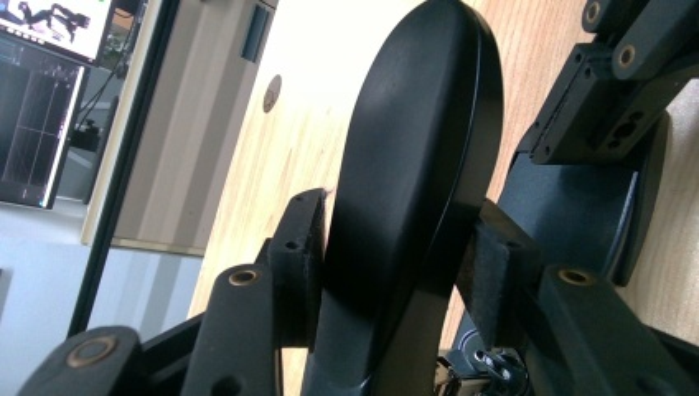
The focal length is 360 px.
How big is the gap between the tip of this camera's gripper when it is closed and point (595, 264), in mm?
75

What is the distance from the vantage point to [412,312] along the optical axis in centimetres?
6.9

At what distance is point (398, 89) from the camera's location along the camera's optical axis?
7.1 centimetres

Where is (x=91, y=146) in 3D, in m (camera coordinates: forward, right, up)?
(1.573, -1.146, 0.228)

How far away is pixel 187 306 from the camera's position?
1.399 metres

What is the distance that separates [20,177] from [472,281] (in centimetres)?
185.0

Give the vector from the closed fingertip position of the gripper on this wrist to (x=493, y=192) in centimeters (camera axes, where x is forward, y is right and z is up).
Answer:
(5.9, 6.0, 1.0)

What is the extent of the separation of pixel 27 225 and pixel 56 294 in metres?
0.273

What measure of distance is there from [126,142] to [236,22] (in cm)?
68.2

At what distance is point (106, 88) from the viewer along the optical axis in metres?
1.602

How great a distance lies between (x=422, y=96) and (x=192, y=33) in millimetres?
1474

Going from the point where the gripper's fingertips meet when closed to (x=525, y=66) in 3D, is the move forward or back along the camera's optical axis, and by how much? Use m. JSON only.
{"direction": "forward", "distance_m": 0.059}

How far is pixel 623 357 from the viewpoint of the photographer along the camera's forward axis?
4.8cm

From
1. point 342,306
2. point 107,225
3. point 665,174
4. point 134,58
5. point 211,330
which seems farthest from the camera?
point 134,58

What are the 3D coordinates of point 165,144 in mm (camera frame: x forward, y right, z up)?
(1306, -676, 195)

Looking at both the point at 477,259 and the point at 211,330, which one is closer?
the point at 211,330

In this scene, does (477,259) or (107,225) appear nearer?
(477,259)

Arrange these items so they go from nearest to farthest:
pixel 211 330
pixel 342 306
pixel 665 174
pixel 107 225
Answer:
1. pixel 211 330
2. pixel 342 306
3. pixel 665 174
4. pixel 107 225

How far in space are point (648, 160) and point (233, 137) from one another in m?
1.494

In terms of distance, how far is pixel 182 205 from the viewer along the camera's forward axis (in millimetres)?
1369

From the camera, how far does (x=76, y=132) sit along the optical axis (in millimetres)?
1527

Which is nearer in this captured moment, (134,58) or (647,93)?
(647,93)

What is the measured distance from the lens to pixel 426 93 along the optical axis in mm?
66

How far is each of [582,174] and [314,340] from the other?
112mm

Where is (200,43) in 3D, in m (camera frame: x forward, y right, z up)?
(1.314, -0.553, 0.568)

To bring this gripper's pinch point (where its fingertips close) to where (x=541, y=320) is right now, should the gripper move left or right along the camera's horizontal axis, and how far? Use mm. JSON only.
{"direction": "right", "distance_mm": 24}

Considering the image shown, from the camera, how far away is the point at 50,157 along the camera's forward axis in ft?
4.684
